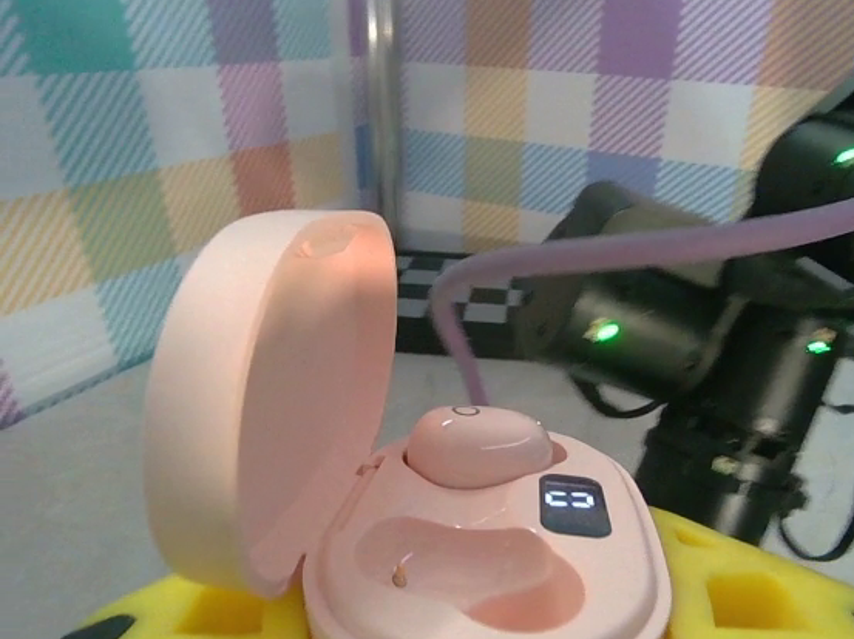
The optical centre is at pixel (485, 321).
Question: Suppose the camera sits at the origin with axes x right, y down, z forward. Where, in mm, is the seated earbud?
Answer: (-1, 17, 80)

